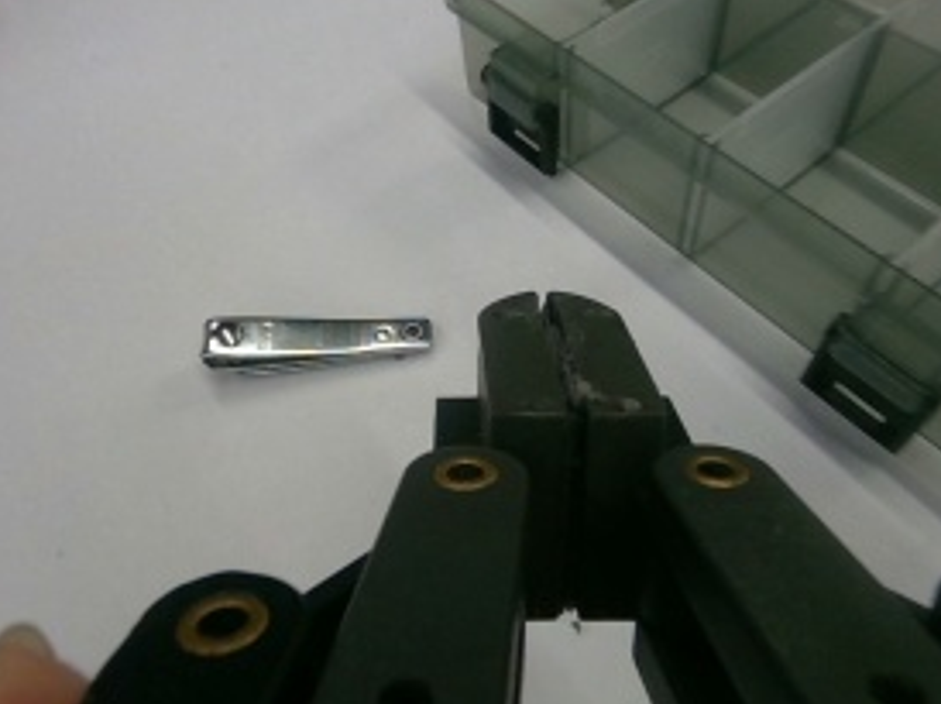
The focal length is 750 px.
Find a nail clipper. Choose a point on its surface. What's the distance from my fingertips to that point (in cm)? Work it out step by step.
Where the fingertips would meet: at (549, 417), depth ~ 11.2 cm
Nail clipper: at (317, 338), depth ~ 18.9 cm
Ahead = object depth - fingertip depth = 18.9 - 11.2 = 7.7 cm
Right of the fingertips ~ -5.2 cm
Down from the fingertips ~ -1.5 cm
Total distance = sqrt(ahead**2 + right**2 + down**2) = sqrt(7.7**2 + (-5.2)**2 + (-1.5)**2) = 9.4 cm
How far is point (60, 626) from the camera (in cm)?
16.2
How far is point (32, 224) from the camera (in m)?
0.23
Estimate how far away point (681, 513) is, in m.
0.07
